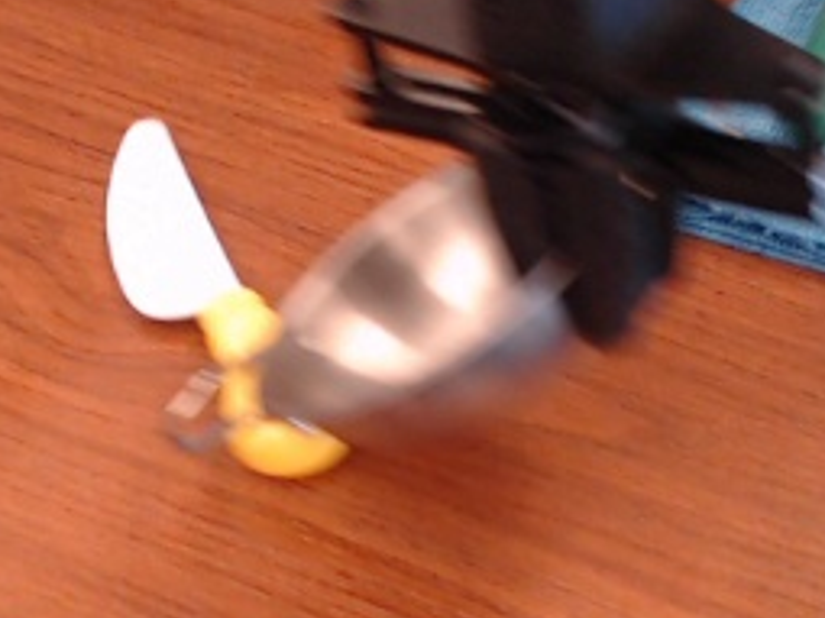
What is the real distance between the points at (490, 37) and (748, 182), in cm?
5.3
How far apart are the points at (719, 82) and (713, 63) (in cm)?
0.6
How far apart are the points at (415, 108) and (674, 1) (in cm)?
5.8
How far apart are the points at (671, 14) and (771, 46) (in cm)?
2.2
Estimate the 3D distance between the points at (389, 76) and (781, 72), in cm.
8.7
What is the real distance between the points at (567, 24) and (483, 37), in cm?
2.0
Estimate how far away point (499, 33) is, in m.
0.35
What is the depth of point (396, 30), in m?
0.37
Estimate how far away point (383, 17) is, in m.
0.38
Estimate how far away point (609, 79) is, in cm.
34.6
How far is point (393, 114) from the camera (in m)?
0.39
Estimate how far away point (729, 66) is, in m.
0.34
